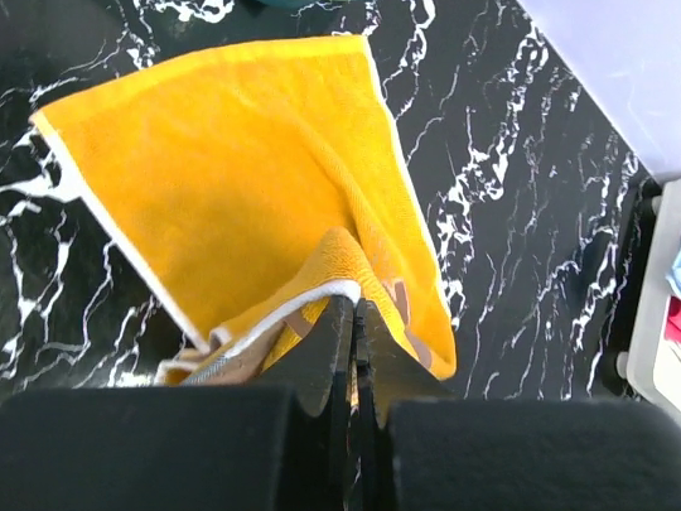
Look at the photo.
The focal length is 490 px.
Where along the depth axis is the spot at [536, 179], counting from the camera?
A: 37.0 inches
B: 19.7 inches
B
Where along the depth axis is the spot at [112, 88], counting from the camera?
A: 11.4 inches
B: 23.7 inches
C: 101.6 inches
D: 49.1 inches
A
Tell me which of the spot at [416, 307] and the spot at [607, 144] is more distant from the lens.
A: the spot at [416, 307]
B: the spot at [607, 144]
B
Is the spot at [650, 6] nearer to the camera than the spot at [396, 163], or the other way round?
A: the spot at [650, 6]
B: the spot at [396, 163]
B
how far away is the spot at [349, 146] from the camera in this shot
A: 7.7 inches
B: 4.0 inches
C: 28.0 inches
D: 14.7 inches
D
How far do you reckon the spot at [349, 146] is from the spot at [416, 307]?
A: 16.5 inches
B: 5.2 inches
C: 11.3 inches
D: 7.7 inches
B
